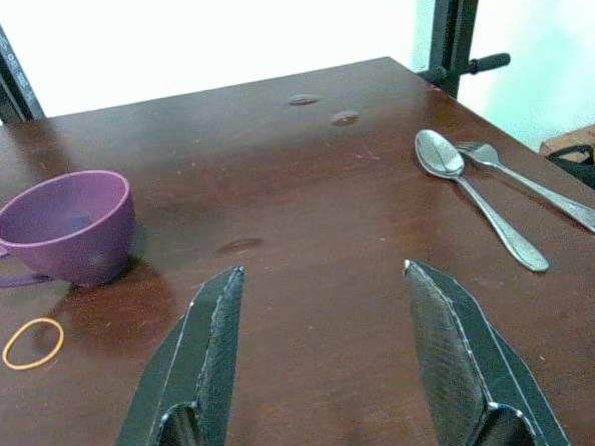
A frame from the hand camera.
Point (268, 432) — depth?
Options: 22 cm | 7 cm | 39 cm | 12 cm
22 cm
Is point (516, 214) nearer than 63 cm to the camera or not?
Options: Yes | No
Yes
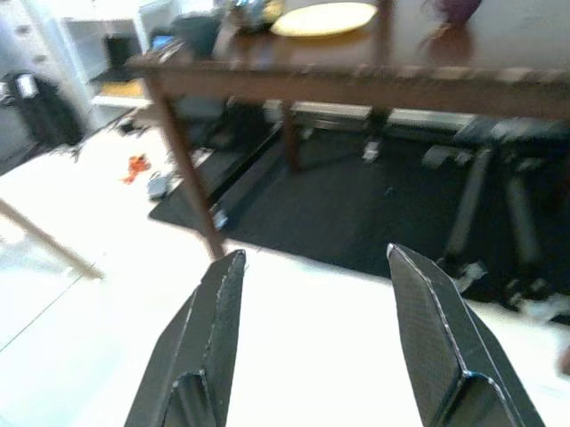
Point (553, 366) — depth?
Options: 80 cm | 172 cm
80 cm
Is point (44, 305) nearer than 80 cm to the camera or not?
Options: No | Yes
No
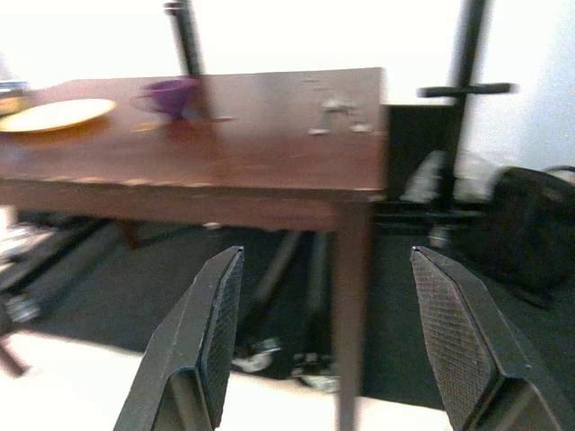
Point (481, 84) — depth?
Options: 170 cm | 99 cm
99 cm
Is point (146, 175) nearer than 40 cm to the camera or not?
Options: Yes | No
No
